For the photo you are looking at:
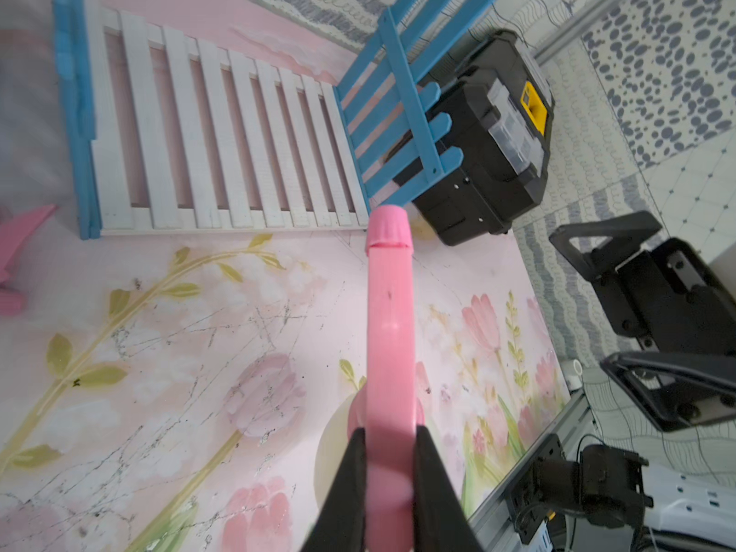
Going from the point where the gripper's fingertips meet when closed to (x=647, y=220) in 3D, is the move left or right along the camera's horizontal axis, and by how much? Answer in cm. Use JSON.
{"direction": "right", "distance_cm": 20.5}

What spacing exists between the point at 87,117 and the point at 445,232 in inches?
17.88

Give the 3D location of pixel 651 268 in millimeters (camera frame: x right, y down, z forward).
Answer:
(222, -6, 226)

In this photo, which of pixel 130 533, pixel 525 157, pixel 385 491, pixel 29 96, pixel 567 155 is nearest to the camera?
pixel 385 491

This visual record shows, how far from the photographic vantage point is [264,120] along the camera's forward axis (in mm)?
376

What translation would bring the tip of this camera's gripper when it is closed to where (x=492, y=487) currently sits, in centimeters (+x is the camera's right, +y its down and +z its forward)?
(17.4, 23.7, 34.5)

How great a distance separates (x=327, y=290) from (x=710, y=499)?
513 mm

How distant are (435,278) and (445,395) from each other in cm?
16.9

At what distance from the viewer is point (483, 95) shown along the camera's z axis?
38.2 cm

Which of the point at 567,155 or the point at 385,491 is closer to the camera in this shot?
the point at 385,491

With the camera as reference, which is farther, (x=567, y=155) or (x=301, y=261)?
(x=567, y=155)

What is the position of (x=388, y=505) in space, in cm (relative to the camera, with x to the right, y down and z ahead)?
(0.6, 5.5, 8.0)

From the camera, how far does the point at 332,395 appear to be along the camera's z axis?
33.9 centimetres

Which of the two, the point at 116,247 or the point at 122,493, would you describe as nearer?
the point at 122,493

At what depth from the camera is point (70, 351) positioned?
23.5cm

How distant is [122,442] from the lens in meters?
0.237

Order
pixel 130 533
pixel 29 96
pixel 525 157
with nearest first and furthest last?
pixel 130 533 → pixel 29 96 → pixel 525 157

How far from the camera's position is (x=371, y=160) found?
0.418 m

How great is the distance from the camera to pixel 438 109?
16.12 inches

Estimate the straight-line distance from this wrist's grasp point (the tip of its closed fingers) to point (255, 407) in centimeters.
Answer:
23.3

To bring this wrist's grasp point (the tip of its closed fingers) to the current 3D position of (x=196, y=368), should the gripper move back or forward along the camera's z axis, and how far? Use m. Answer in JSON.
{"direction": "forward", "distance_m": 0.179}

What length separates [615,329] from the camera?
0.769 feet

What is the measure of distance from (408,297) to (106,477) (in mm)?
263

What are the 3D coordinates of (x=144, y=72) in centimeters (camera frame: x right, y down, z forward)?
(-20.7, -17.8, 30.1)

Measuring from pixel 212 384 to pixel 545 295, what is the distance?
0.763 meters

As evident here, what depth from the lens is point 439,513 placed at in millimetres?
63

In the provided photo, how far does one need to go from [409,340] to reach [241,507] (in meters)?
0.263
